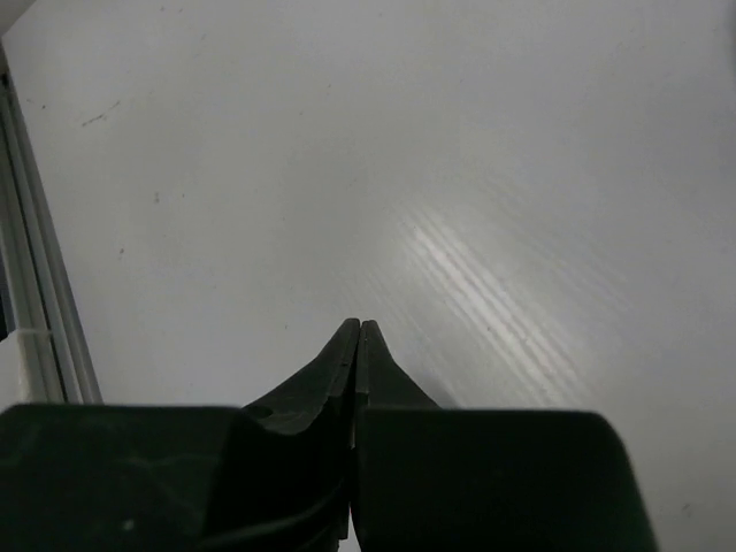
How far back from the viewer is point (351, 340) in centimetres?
12.1

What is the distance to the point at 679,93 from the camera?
0.180m

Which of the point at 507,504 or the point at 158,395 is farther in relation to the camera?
the point at 158,395

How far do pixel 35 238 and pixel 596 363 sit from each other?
38.2 cm

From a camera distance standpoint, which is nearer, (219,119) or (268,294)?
(268,294)

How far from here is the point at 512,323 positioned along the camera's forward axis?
0.577 feet

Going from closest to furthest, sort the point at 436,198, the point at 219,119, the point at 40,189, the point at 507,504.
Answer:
the point at 507,504 → the point at 436,198 → the point at 219,119 → the point at 40,189

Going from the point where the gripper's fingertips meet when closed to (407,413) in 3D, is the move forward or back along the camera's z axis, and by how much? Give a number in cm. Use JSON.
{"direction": "back", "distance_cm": 11.6}

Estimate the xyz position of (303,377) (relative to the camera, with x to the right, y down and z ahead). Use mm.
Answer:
(-16, 22, 95)

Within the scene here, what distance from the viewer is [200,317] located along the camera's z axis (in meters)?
0.241

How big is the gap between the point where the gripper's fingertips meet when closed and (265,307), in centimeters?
9.2

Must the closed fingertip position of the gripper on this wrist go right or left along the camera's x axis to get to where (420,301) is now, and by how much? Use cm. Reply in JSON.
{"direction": "right", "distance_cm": 2.4}

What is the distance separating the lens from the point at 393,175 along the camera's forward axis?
0.728 feet

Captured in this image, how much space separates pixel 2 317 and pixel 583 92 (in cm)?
38.5

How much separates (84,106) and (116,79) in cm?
3.7

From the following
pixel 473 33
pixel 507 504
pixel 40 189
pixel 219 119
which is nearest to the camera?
pixel 507 504

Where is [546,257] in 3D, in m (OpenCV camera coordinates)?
(0.067, -0.006, 0.179)

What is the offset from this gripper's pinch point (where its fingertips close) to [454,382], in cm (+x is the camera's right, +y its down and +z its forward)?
(3.6, 2.4, 2.8)

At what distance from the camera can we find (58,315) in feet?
0.962

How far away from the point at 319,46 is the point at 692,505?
286 mm

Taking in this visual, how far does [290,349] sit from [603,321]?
0.439 feet

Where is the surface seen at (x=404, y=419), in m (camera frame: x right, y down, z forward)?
(0.002, 0.011, 0.033)

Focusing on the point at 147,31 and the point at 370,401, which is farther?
the point at 147,31

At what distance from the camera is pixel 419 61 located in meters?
0.240

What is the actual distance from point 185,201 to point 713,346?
273 mm

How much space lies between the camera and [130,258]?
11.05 inches

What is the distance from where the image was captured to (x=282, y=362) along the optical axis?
0.211 m
